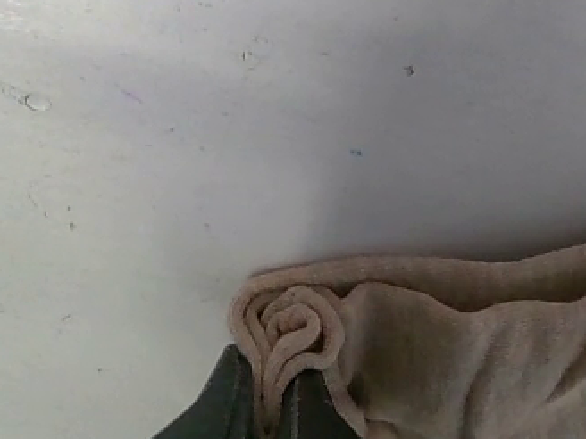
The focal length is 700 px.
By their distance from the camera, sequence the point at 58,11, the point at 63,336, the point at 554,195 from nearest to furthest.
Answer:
1. the point at 58,11
2. the point at 554,195
3. the point at 63,336

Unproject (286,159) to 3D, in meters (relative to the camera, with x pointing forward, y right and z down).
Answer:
(0.121, -0.001, -0.010)

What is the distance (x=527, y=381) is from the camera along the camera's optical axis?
0.138m

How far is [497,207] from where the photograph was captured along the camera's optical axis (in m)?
0.130

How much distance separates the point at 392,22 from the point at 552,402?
0.084 meters

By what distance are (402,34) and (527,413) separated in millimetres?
83

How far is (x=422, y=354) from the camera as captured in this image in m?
0.140

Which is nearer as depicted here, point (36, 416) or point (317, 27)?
point (317, 27)

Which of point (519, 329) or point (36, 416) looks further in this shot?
point (36, 416)

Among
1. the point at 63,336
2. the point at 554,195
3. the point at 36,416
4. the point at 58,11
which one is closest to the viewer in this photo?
the point at 58,11

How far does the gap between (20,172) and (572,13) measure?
0.302 feet

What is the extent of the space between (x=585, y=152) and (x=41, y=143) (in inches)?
3.63

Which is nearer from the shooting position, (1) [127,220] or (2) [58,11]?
(2) [58,11]

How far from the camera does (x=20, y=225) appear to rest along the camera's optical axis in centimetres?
13.1

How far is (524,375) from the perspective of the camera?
0.137 meters

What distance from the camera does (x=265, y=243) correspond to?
0.135 metres

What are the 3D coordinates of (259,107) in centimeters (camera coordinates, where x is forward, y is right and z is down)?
(11.4, -0.5, -1.8)

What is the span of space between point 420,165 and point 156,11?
1.98 inches

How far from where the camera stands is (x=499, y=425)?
143 mm

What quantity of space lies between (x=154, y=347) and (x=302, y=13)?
8.7cm

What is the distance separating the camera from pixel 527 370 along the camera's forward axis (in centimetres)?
13.7

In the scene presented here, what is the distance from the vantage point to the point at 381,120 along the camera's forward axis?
0.116 meters

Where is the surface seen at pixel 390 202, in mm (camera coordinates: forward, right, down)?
(129, 18, -3)
